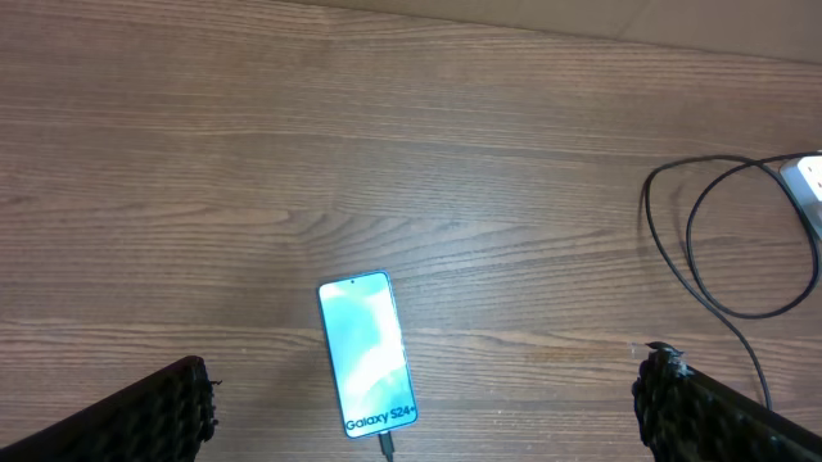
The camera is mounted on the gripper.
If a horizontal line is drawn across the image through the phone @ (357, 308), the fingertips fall below it.
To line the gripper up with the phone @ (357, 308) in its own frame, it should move 57 millimeters to the left and 190 millimeters down.
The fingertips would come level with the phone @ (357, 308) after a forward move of 283 millimeters.
